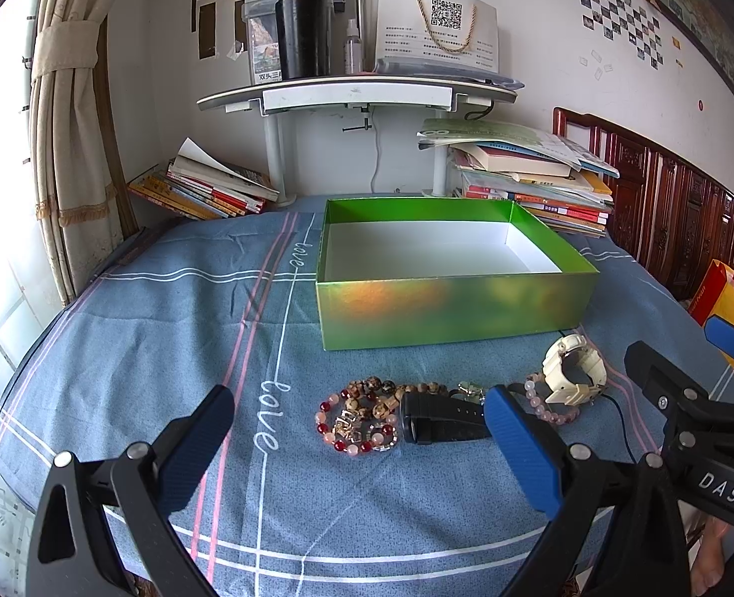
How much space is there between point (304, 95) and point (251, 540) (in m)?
0.453

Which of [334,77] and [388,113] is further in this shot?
[388,113]

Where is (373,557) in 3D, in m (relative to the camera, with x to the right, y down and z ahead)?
(0.006, 0.153, 0.133)

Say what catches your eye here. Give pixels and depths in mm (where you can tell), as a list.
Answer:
- black watch [441,417]: 183 mm
- open green box [458,311]: 257 mm
- cream watch [576,371]: 241 mm
- white shelf [358,95]: 330 mm
- pink bead bracelet [547,412]
- black tumbler [302,35]

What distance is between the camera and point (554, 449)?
6.6cm

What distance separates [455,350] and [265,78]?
50.8cm

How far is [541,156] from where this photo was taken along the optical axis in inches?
16.38

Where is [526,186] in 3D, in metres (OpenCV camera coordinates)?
(0.268, -0.186, 0.441)

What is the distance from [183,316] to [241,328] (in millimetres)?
84

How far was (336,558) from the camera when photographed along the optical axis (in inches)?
5.24

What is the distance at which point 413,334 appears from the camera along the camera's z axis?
0.269 m

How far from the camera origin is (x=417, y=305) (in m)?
0.249

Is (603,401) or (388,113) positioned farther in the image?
(388,113)

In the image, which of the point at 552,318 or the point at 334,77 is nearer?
the point at 552,318

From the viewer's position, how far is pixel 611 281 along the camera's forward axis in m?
0.363

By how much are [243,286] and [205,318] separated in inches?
2.72

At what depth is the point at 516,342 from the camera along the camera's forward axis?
0.916 feet

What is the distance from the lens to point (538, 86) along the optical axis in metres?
0.537
